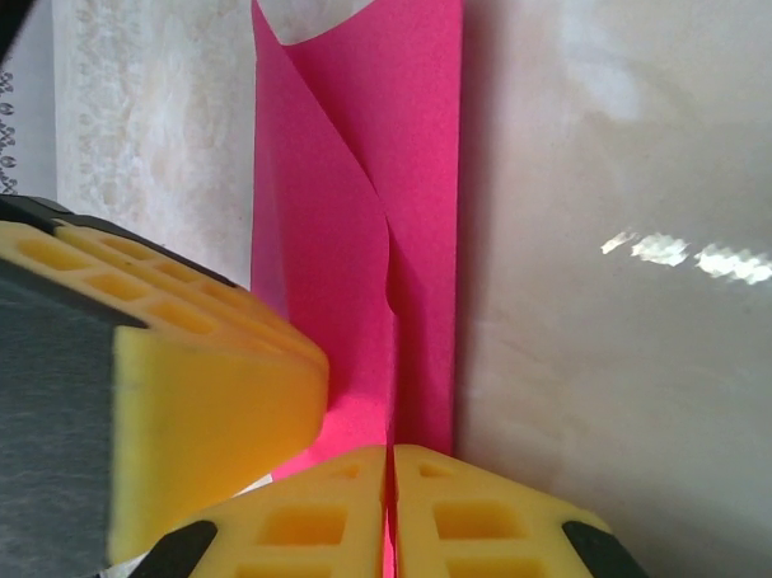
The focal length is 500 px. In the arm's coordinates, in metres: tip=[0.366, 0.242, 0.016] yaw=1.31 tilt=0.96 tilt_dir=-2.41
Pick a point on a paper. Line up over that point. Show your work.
Paper: pixel (359, 102)
Spot straight below the gripper: (426, 458)
Error right in the image ≈ -0.008 m
Error up in the image ≈ 0.071 m
Image right, in the arm's axes = (cos(yaw), sin(yaw)) = (cos(1.31), sin(1.31)) = (0.258, 0.966)
Image up, in the arm's axes = (-sin(yaw), cos(yaw)) = (-0.966, 0.258)
Move = error right · image right + error up · image up = -0.008 · (0.258, 0.966) + 0.071 · (-0.966, 0.258) = (-0.071, 0.011) m
Goal = tip + move = (0.366, 0.242) + (-0.071, 0.011) = (0.295, 0.253) m
Length of the move = √((-0.071)² + 0.011²) = 0.072 m
Lined up before the move (within 0.02 m)? 0.072 ≥ 0.02, so no
